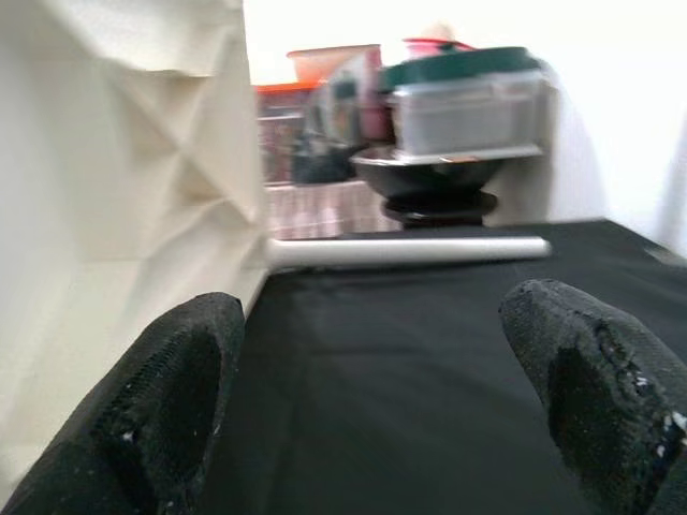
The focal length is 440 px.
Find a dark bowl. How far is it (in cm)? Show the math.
Pixel: (392, 177)
Opposite edges: (355, 168), (485, 184)
Size in pixels = sqrt((485 - 355)^2 + (184 - 168)^2) = 131 px
Real size: about 30.8 cm
Depth = focal length * real size / size in pixels = 440 * 30.8 / 131 = 103.5 cm
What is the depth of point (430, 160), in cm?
91.7
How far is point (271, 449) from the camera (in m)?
0.27
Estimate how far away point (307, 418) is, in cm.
29.7
